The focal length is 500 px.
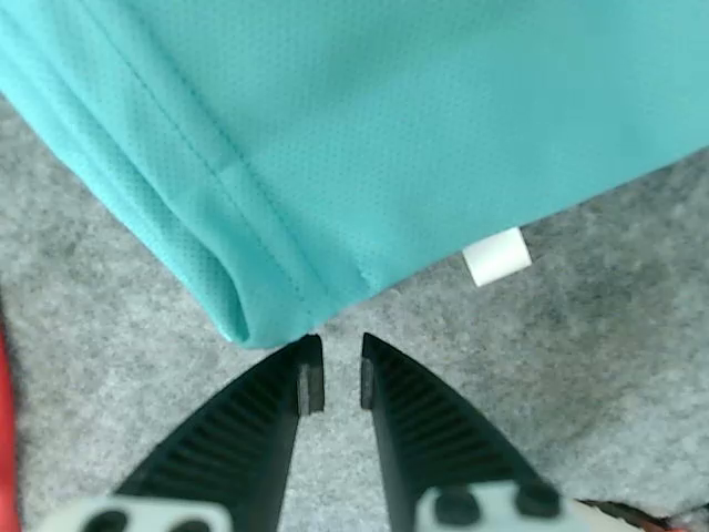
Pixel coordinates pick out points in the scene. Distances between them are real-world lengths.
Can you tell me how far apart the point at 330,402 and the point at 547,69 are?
4.28 inches

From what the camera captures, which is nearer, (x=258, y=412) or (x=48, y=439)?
(x=258, y=412)

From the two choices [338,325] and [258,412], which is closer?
[258,412]

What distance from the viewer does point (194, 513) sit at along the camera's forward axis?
0.073m

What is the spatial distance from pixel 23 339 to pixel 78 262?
3.1 centimetres

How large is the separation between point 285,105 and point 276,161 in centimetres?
1.3

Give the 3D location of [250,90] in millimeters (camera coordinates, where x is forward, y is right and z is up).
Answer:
(108, -20, 37)

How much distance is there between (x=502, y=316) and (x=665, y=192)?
1.95 inches

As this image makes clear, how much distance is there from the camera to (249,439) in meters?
0.093

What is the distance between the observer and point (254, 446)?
0.301 ft

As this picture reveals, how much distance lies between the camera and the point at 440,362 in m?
0.150

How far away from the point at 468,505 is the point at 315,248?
7.0cm

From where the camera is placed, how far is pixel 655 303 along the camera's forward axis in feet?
0.469

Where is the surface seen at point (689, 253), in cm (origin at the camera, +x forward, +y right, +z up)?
(13.3, 9.1, 0.2)

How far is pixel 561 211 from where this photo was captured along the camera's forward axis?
122 mm

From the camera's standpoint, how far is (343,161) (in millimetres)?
117

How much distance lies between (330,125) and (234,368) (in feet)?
0.244

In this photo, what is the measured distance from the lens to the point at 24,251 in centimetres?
11.5

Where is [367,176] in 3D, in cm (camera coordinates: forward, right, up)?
(11.8, 0.5, 2.0)

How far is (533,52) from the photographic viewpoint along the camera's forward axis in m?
0.121
